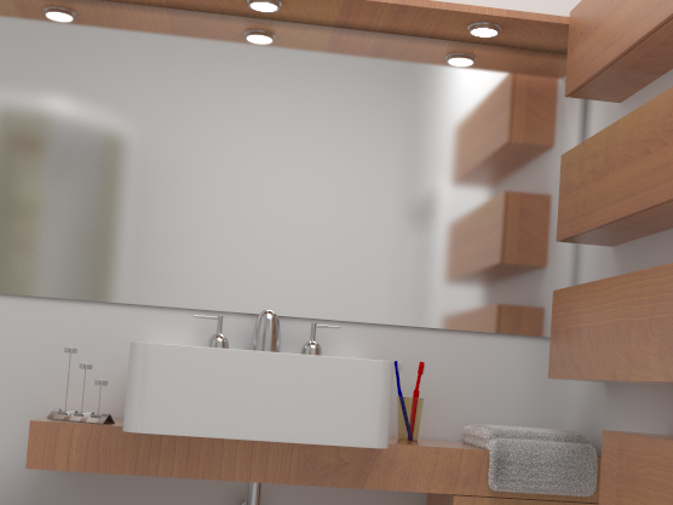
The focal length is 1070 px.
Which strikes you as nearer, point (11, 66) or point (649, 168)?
point (649, 168)

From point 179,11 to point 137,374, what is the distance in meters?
1.20

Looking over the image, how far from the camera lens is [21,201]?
3124mm

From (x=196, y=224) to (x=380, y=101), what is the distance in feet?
2.20

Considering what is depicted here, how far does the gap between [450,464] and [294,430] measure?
1.58 ft

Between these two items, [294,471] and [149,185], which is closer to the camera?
[294,471]

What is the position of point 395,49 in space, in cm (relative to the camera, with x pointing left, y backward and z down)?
(-18, -330, -62)

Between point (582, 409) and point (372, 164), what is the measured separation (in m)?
0.96

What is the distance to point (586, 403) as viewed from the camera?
3081mm

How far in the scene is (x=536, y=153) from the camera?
3.32 metres

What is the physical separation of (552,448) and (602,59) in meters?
1.02

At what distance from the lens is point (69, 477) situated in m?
3.06

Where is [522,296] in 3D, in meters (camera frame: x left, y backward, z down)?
(-0.57, -3.26, 0.13)

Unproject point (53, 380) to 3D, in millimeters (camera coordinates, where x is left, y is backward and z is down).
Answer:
(811, -3087, 369)

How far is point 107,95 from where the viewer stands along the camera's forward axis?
318 centimetres

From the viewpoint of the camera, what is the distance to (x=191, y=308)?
3.15 m

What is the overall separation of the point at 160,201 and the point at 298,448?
0.87 metres

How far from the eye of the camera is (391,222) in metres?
3.24

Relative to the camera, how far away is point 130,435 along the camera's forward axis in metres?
2.75

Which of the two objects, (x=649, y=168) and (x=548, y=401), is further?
(x=548, y=401)

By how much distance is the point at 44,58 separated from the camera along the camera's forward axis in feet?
10.4

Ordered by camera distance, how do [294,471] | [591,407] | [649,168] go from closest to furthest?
[649,168]
[294,471]
[591,407]

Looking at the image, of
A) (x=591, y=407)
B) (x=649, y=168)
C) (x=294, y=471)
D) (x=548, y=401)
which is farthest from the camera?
(x=548, y=401)
